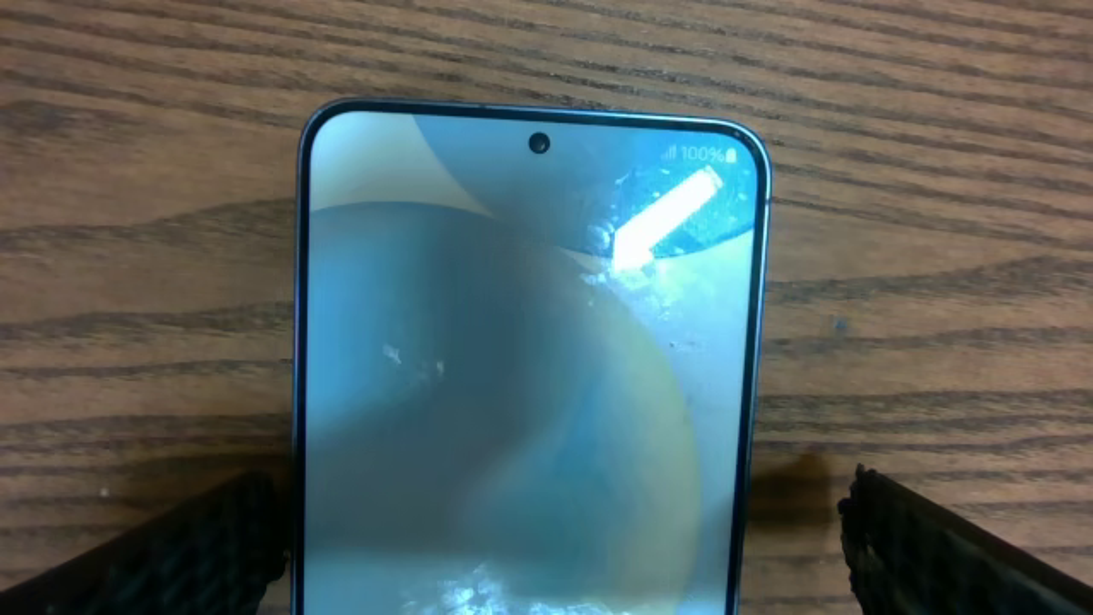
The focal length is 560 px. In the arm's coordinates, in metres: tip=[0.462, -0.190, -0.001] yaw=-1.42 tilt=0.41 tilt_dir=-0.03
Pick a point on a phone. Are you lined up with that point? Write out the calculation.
Phone: at (533, 245)
Going straight down, the gripper lands at: (542, 505)
Error right in the image ≈ -0.001 m
Error up in the image ≈ 0.044 m
Image right, in the arm's axes = (cos(yaw), sin(yaw)) = (cos(-1.42), sin(-1.42)) = (0.150, -0.989)
Image up, in the arm's axes = (-sin(yaw), cos(yaw)) = (0.989, 0.150)
Move = error right · image right + error up · image up = -0.001 · (0.150, -0.989) + 0.044 · (0.989, 0.150) = (0.043, 0.008) m
New position = tip + move = (0.462, -0.190) + (0.043, 0.008) = (0.505, -0.182) m
Distance to move = √(0.043² + 0.008²) = 0.044 m
Lined up (within 0.02 m)? 0.044 ≥ 0.02, so no
